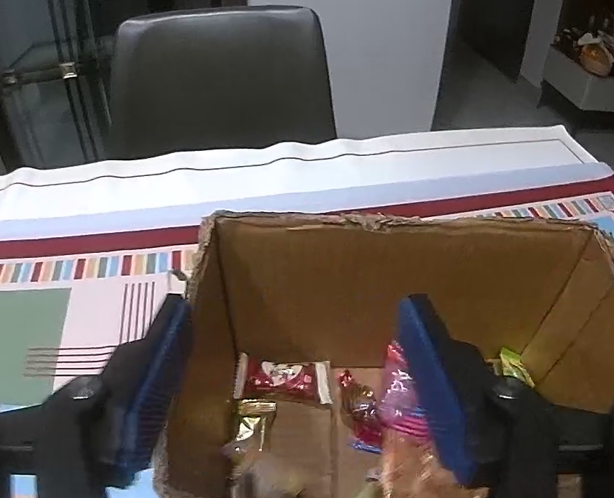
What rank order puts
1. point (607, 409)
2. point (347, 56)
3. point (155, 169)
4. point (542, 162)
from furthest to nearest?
point (347, 56) → point (542, 162) → point (155, 169) → point (607, 409)

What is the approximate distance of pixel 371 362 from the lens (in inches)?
12.60

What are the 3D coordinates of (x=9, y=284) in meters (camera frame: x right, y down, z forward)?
(-0.294, 0.046, 0.370)

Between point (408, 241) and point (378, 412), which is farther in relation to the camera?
point (378, 412)

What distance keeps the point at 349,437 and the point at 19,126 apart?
61.50 inches

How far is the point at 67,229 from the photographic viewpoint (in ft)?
1.412

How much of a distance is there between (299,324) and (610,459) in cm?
23.2

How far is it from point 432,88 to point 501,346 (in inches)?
46.65

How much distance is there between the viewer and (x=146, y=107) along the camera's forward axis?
2.301ft

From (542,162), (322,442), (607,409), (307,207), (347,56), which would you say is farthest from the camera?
(347,56)

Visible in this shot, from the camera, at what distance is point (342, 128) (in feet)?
4.494

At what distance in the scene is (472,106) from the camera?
220.9 centimetres

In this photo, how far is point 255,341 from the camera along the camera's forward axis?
0.304 meters

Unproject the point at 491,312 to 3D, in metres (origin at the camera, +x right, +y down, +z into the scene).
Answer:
(0.124, 0.046, 0.281)

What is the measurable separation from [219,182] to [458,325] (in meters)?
0.318

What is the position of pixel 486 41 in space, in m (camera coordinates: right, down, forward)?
(1.318, -1.463, 2.759)

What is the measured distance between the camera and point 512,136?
594mm

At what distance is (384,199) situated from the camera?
0.480 m

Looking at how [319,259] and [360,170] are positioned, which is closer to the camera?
[319,259]

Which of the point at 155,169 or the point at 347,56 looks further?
the point at 347,56

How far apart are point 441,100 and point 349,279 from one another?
7.376 ft

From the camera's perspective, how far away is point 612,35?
1.810 m

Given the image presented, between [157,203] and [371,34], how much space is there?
3.127 feet
